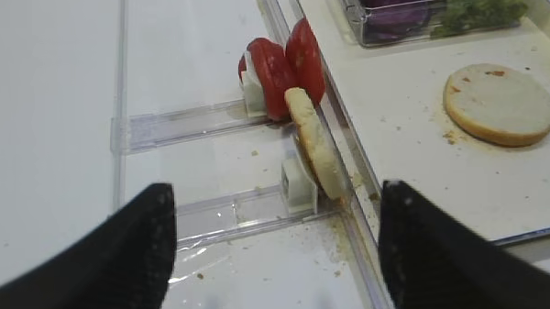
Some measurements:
The range from the camera to the tray seen at (503, 192) is 0.342 metres.
Relative to the end effector, the tray seen at (503, 192) falls on the right.
